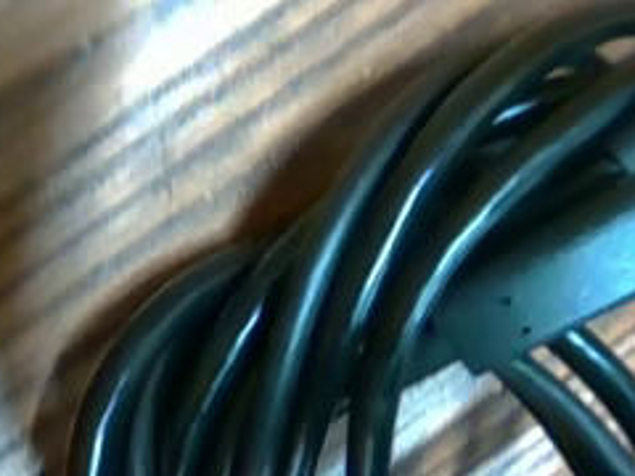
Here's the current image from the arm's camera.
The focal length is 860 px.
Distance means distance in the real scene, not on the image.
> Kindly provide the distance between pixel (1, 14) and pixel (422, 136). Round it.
around 2 inches
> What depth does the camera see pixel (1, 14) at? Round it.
around 3 inches
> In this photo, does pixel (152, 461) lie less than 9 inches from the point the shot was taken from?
yes
